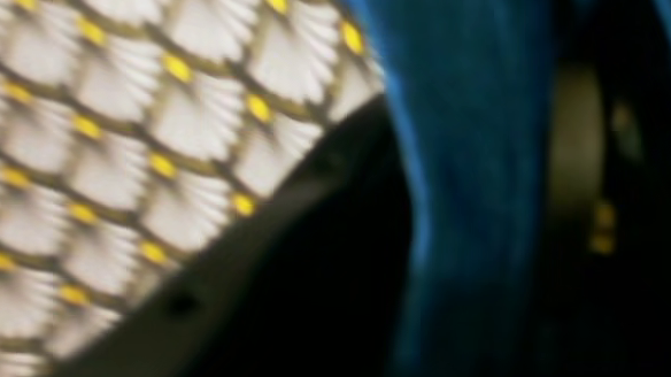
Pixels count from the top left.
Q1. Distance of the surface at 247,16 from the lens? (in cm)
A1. 14.8 cm

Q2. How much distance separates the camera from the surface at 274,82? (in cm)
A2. 14.9 cm

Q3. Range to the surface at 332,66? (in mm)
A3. 138 mm

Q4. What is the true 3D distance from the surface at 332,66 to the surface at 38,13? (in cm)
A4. 9.4 cm

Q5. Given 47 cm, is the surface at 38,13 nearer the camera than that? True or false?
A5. True

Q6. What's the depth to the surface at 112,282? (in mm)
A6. 205 mm

